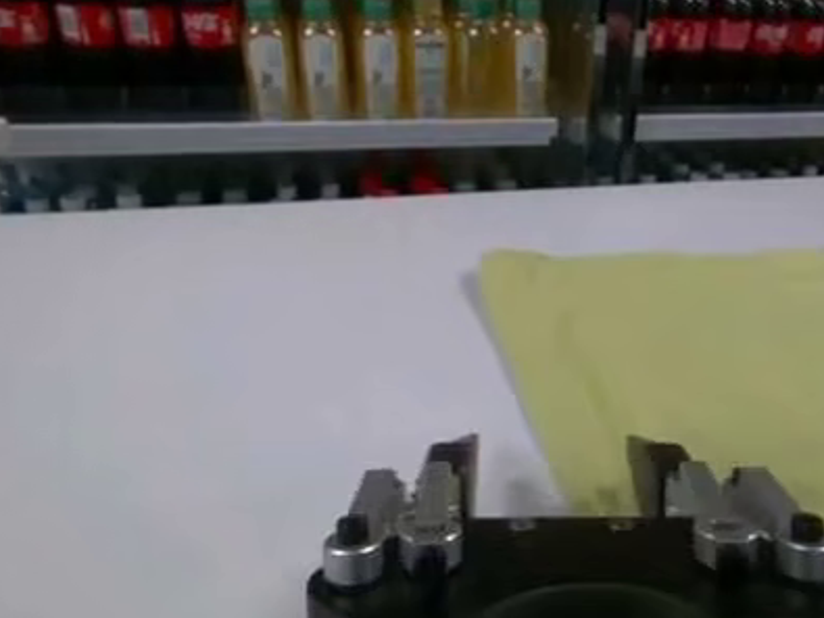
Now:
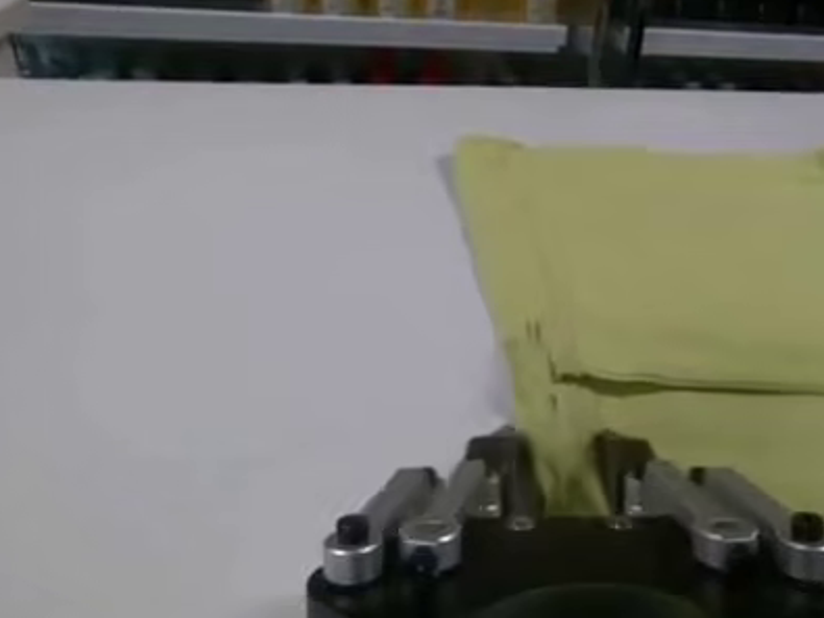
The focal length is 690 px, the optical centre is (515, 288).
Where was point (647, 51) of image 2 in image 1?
[640, 137]
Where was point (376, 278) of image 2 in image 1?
[417, 432]
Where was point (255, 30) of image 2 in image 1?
[242, 140]
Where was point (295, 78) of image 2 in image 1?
[283, 186]
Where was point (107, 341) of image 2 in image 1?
[102, 548]
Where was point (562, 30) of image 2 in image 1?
[553, 122]
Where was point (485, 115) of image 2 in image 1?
[503, 223]
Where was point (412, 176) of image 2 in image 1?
[437, 300]
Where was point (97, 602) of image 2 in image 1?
out of view
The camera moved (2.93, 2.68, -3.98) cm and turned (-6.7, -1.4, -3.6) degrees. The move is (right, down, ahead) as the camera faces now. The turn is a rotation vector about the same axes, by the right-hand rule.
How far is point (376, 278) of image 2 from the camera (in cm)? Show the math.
Same point in image 1: (417, 432)
Lens distortion: small
With the camera's turn undone = (417, 432) rotated by (6.7, 1.4, 3.6) degrees = (429, 343)
Parallax in y = 343 - 278 = 65 px
Pixels from centre = 343 - 288 = 55 px
Depth = (focal length * move down - pixels from centre * move ahead) / parallax = (690 * 2.68 - 55 * (-3.98)) / 65 = (1849.2 - (-218.9)) / 65 = 2068.1 / 65 = 31.8 cm
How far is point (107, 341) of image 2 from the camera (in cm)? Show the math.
Same point in image 1: (102, 548)
Lens distortion: small
With the camera's turn undone = (102, 548) rotated by (6.7, 1.4, 3.6) degrees = (126, 432)
Parallax in y = 432 - 341 = 91 px
Pixels from centre = 432 - 288 = 144 px
Depth = (focal length * move down - pixels from centre * move ahead) / parallax = (690 * 2.68 - 144 * (-3.98)) / 91 = (1849.2 - (-573.12)) / 91 = 2422.32 / 91 = 26.6 cm
